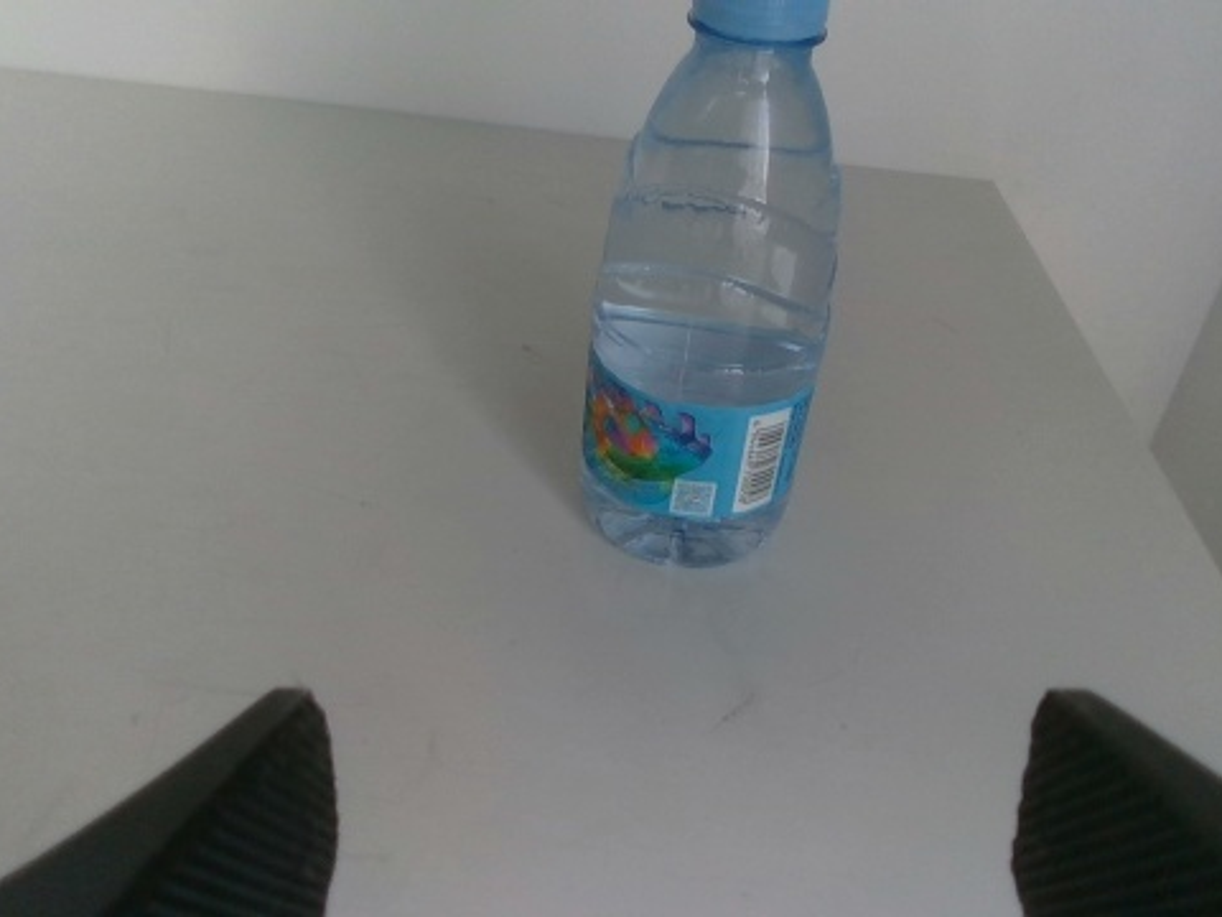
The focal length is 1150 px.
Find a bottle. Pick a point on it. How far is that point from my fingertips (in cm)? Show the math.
Where the fingertips would meet: at (687, 763), depth ≈ 11.9 cm
Bottle: at (721, 233), depth ≈ 28.2 cm
Forward = object depth - fingertip depth = 28.2 - 11.9 = 16.3 cm
Right of the fingertips ≈ 1.8 cm
Down from the fingertips ≈ -8.6 cm
Distance = sqrt(forward^2 + right^2 + down^2) = sqrt(16.3^2 + 1.8^2 + (-8.6)^2) = 18.5 cm
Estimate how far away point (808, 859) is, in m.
0.266
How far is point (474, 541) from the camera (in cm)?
34.4
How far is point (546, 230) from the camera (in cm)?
51.5
